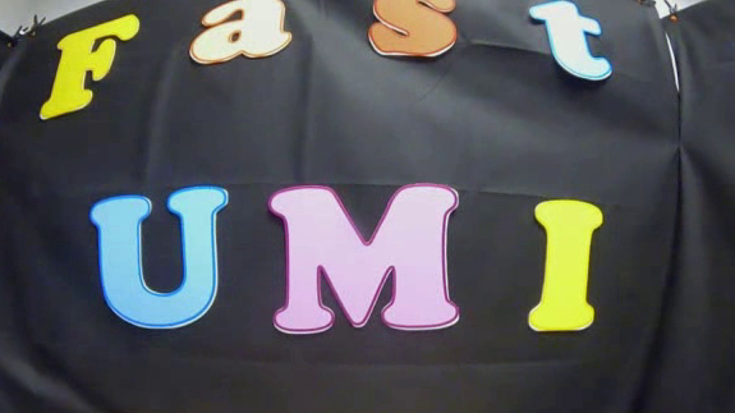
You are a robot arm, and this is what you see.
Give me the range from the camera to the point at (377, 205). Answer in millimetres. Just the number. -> 793
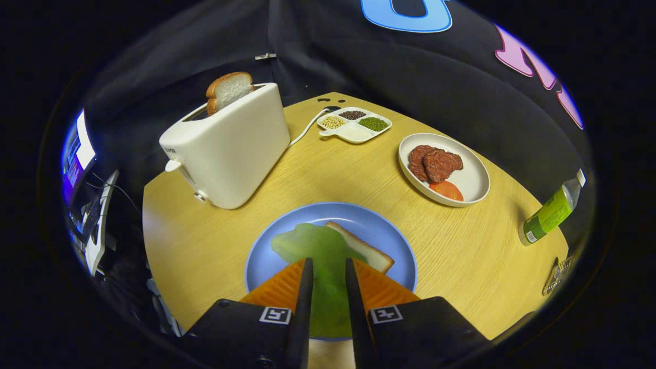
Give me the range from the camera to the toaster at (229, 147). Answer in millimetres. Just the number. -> 215
